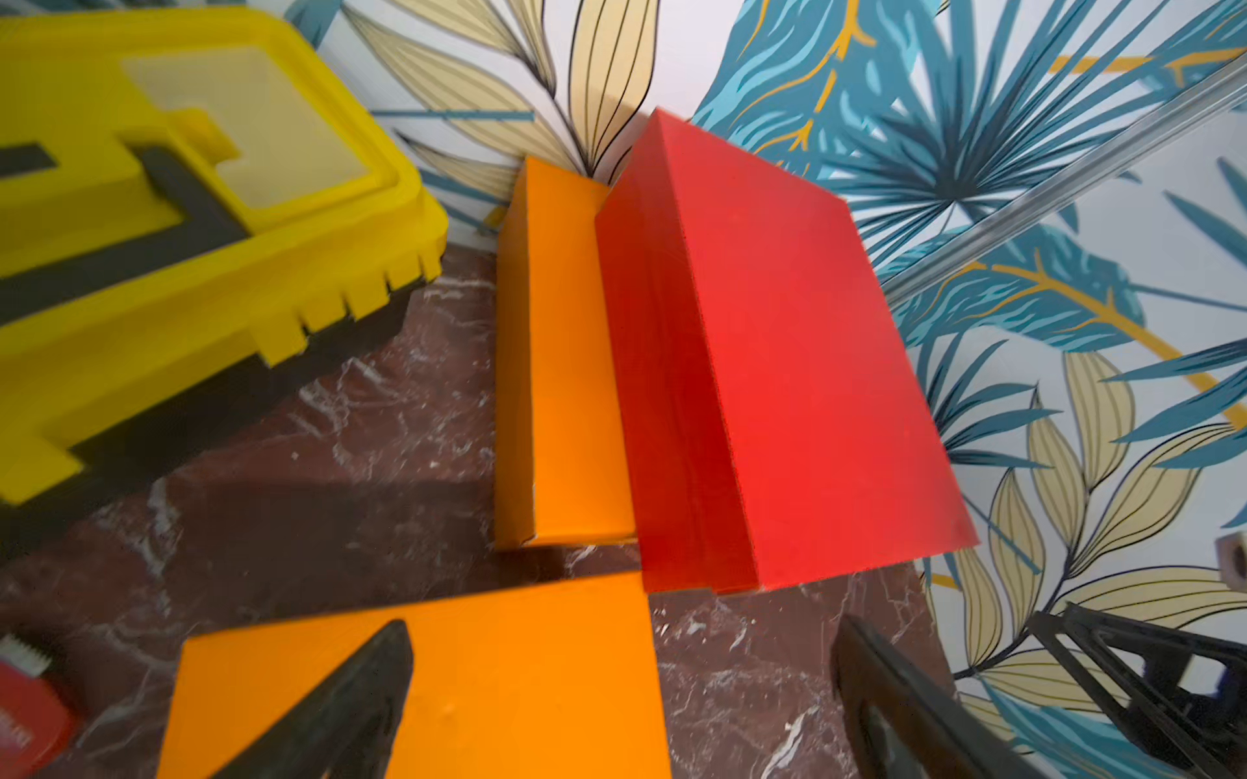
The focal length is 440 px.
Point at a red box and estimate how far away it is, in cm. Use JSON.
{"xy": [790, 472], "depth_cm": 26.8}
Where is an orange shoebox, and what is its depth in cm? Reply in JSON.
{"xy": [560, 493], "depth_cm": 31.3}
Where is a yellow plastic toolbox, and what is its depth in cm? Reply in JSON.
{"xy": [218, 215], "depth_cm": 21.4}
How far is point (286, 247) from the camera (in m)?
0.222
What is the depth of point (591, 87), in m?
0.404
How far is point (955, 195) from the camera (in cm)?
61.0
